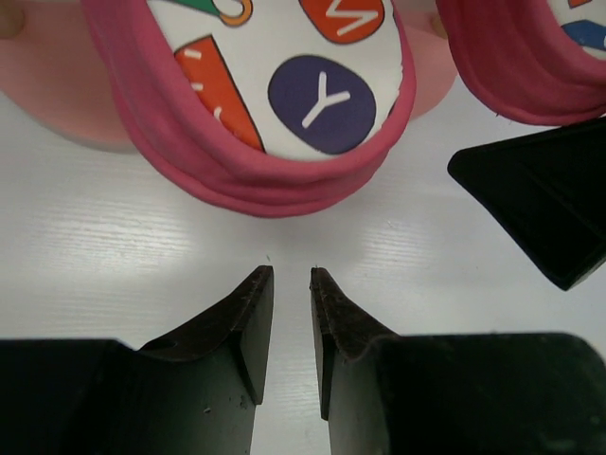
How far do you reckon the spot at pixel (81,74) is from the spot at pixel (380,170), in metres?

0.253 metres

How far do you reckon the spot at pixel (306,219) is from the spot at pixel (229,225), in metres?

0.067 metres

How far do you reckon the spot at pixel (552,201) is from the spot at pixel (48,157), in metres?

0.320 metres

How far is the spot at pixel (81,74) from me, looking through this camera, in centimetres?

25.9 centimetres

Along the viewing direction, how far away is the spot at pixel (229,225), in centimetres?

30.9 centimetres

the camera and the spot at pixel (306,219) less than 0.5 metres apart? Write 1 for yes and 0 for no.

1

